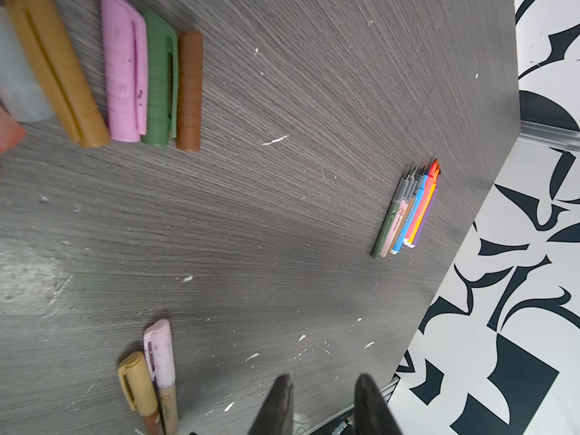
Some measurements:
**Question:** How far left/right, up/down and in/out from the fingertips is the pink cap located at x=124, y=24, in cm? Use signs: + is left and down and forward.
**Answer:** +8.7, -10.7, +9.0

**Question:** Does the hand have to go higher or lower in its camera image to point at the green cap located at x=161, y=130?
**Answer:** up

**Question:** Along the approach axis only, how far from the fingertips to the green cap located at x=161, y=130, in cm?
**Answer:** 9.7

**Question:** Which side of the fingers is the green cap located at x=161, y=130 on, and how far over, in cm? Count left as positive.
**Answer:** +8.4

